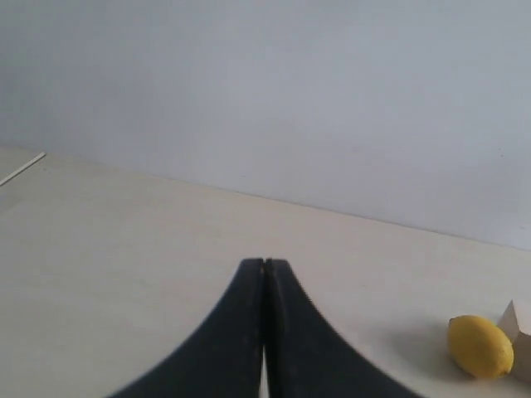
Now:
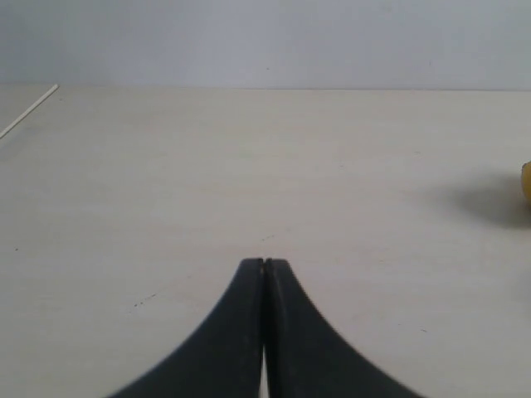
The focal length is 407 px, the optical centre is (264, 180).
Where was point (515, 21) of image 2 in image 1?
[460, 181]
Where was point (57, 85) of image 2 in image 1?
[45, 153]
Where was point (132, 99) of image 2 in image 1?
[114, 181]
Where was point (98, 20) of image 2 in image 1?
[101, 107]
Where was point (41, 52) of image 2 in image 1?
[39, 122]
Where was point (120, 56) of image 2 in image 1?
[113, 140]
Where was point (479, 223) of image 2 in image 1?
[407, 369]
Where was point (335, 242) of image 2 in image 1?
hidden
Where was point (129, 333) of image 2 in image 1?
out of view
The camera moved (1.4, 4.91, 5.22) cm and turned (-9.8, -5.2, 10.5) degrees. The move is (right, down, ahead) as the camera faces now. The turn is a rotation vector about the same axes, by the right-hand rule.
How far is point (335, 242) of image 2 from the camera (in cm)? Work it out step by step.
Same point in image 1: hidden, so can't triangulate
Depth by eye ≈ 37.2 cm
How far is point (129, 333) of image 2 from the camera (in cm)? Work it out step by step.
Same point in image 1: out of view, so can't triangulate
Depth by eye ≈ 29.7 cm
